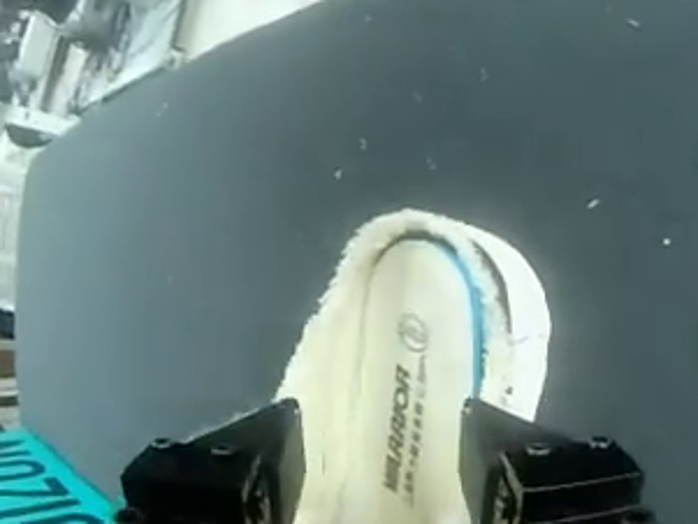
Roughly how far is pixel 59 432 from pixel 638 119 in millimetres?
549

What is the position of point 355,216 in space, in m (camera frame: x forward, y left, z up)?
(0.228, -0.003, 0.021)

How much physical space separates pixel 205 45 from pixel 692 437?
1.74 metres

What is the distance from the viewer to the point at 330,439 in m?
0.16

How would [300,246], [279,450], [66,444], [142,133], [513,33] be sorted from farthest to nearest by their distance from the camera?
[66,444], [142,133], [300,246], [513,33], [279,450]

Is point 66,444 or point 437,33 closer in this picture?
point 437,33

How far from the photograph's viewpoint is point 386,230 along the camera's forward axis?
0.16 m

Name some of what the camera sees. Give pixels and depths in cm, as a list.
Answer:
- insole [409, 425]: 14.7 cm

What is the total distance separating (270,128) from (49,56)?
2.95 metres

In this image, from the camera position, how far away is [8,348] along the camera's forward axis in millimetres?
1167

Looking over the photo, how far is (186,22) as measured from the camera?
1.61 meters

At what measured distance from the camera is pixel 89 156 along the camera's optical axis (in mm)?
414

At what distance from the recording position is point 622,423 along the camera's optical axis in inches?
6.05

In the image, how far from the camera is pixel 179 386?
0.30 meters

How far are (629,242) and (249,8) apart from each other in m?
1.57

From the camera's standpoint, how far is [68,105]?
6.906 ft

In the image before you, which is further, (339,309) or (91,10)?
(91,10)

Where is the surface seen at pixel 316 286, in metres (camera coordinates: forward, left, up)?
(0.238, 0.016, -0.012)
